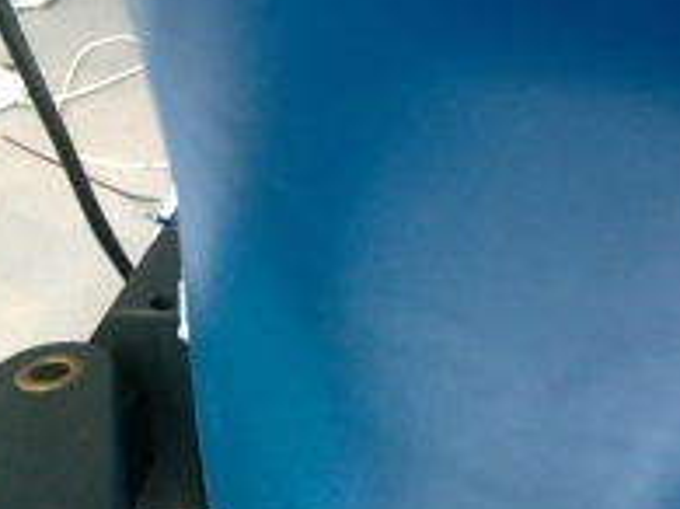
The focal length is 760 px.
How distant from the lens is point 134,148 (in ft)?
4.902

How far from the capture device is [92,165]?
4.774ft

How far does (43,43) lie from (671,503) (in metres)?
1.934

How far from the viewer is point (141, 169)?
4.750ft

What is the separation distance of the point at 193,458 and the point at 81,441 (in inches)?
0.74

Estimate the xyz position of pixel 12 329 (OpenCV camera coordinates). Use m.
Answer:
(-0.509, 0.115, 1.202)

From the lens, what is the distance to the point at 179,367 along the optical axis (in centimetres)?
8.4

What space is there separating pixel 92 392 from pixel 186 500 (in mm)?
20

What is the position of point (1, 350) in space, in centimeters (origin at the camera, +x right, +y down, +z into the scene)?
(-51.3, 14.3, 117.5)

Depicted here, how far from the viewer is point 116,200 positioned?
1384mm

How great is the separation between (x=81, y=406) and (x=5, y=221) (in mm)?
1420

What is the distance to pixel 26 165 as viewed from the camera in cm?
147.7

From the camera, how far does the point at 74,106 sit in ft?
5.242

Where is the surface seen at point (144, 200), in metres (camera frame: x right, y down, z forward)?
(-0.354, -0.100, 1.383)

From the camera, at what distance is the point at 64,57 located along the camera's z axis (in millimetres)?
1735

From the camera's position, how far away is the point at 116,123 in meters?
1.550
